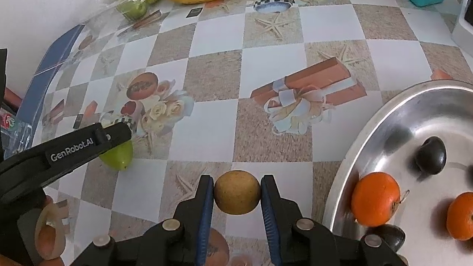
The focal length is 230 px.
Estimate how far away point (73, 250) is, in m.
0.201
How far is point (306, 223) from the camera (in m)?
0.078
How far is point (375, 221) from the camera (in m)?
0.114
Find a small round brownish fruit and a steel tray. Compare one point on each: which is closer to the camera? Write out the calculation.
Small round brownish fruit: pixel (237, 192), depth: about 11.0 cm
Steel tray: pixel (365, 150), depth: about 13.2 cm
Depths: 11.0 < 13.2
Closer: small round brownish fruit
